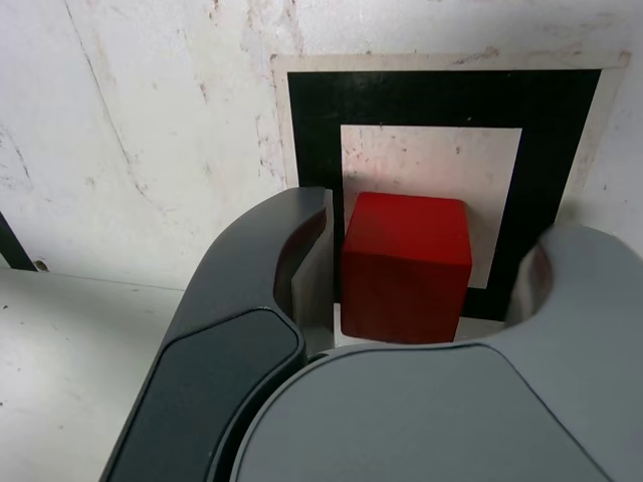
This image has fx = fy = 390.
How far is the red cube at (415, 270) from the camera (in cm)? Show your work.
True size: about 3.9 cm
Endpoints: (341, 263), (469, 275)
Apparent size = sqrt((469 - 341)^2 + (275 - 263)^2) = 129 px
Depth = focal length * true size / apparent size = 390 * 3.9 / 129 = 11.8 cm
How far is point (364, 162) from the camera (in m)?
0.15
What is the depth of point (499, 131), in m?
0.13
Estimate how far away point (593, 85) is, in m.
0.12
